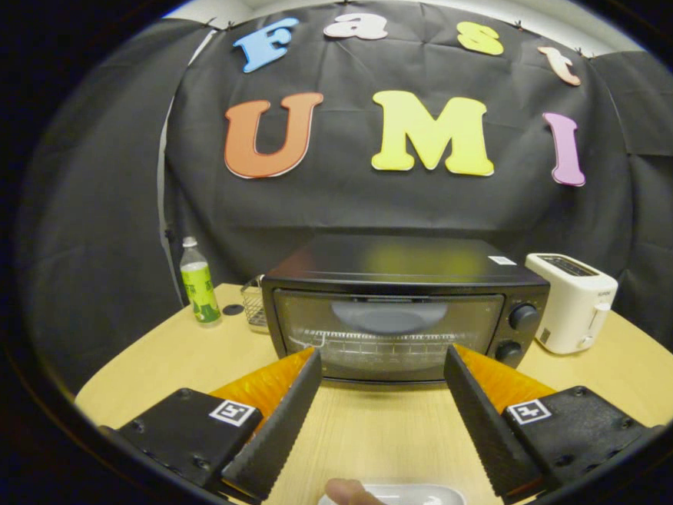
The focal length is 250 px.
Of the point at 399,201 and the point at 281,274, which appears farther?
the point at 399,201

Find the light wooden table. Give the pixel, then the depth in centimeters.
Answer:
(378, 426), 22.4 centimeters

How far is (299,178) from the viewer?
632 millimetres

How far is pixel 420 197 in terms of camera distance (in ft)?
1.966

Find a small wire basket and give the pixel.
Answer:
(255, 305)

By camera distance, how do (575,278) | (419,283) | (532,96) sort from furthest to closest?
1. (532,96)
2. (575,278)
3. (419,283)

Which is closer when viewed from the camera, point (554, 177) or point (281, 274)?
point (281, 274)

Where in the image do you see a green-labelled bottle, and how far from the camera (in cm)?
(199, 292), 43.4 cm

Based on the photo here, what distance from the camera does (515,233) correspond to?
1.866ft

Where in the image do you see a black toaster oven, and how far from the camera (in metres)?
(402,303), 0.234 metres

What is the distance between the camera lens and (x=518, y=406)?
0.053 m

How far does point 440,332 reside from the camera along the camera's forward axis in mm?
240

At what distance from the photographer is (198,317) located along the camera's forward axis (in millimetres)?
447

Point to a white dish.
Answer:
[416,503]

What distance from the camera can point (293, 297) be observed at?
0.256 meters

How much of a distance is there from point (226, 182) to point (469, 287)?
0.686 metres

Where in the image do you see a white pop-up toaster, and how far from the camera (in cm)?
(571,302), 24.6 cm

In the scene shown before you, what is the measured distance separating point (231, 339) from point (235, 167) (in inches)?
20.40

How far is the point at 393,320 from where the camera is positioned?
0.226 m

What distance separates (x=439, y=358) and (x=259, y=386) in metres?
0.229

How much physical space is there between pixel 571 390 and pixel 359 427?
0.846 feet

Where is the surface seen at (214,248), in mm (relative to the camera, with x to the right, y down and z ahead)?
(-375, -16, 706)

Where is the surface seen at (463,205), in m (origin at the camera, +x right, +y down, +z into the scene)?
(0.324, -0.144, 0.582)
